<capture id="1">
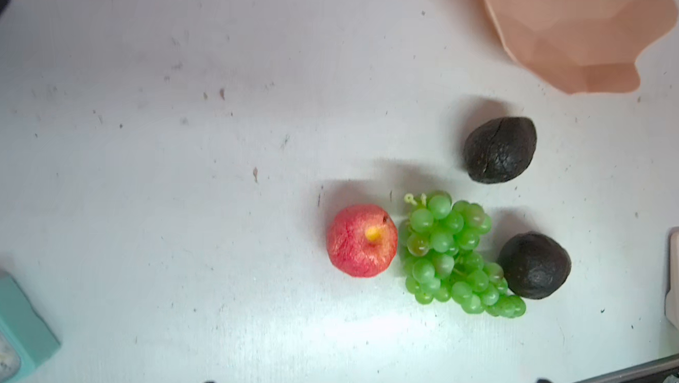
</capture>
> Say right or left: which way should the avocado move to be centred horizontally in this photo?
left
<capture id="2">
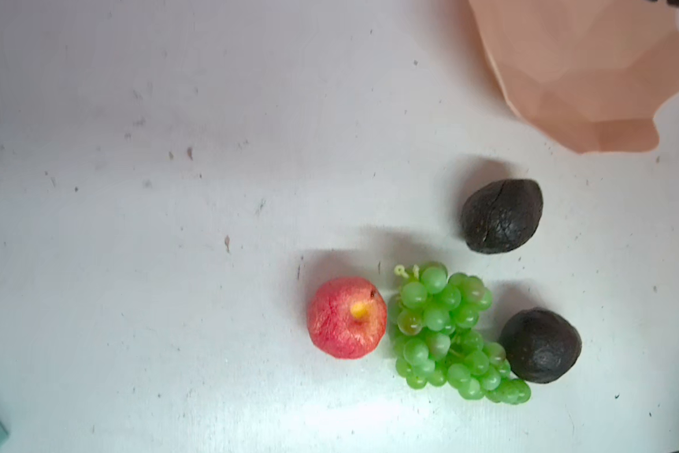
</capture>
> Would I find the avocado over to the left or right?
right
